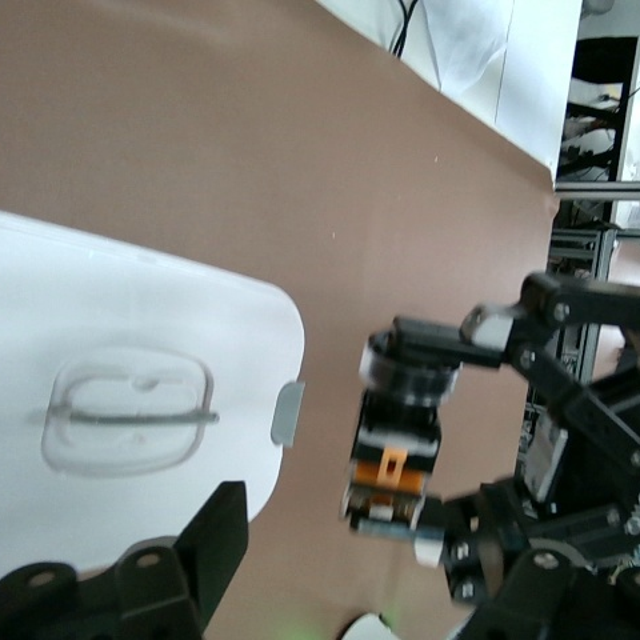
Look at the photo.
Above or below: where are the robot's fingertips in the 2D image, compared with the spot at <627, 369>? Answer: below
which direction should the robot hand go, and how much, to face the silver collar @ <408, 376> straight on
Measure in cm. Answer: right 1.5cm, up 4.2cm
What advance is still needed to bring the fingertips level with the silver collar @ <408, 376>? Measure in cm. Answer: 2.5cm
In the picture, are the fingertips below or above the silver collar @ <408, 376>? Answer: below
